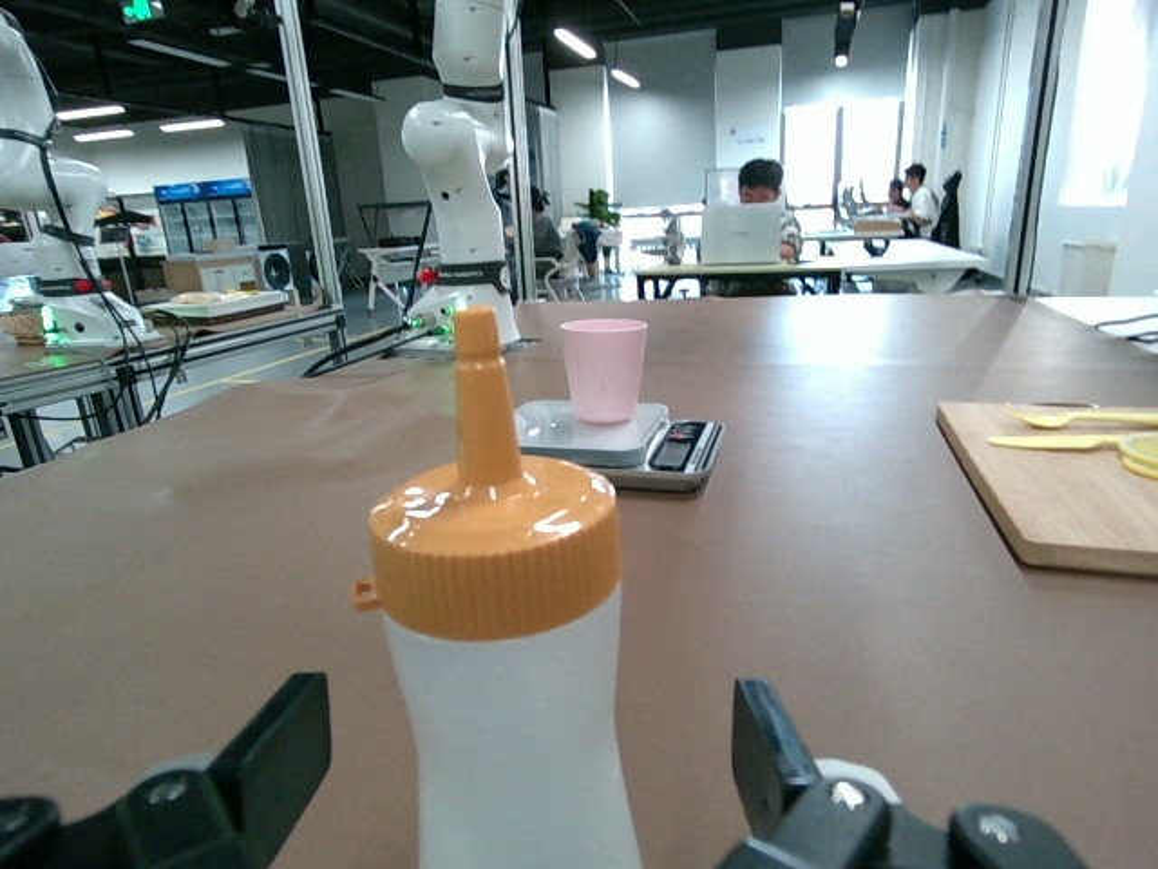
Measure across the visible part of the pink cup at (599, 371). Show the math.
Physical size ≈ 6.4 cm
Edge pixels: (567, 371), (641, 371)
Apparent size = 641 - 567 = 74 px
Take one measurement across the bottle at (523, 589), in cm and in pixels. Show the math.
Physical size ≈ 5.4 cm
Edge pixels: (353, 600), (619, 584)
Apparent size = √((619 - 353)² + (600 - 584)²) = 266 px
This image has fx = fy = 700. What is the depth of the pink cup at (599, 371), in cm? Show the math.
Depth = focal length × physical size / apparent size = 700 × 6.4 / 74 = 60.5 cm
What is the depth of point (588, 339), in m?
0.585
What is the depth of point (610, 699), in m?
0.152
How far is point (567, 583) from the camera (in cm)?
13.0
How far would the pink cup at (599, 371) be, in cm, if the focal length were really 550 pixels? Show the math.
Depth = focal length × physical size / apparent size = 550 × 6.4 / 74 = 47.6 cm
